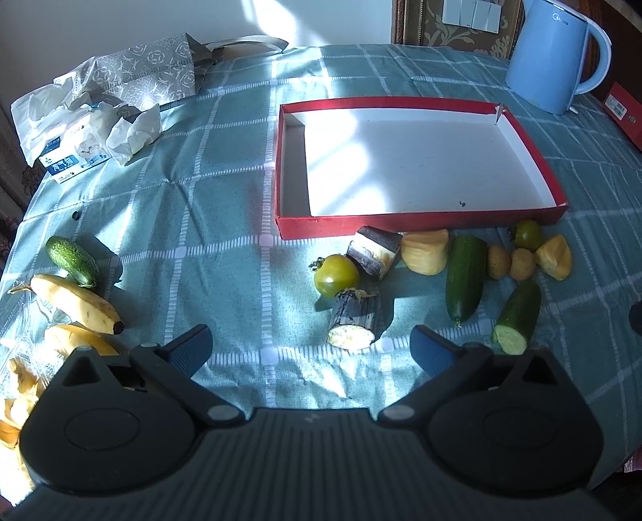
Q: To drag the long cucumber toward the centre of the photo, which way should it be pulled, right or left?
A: Left.
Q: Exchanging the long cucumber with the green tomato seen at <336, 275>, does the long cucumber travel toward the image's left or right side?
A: Left.
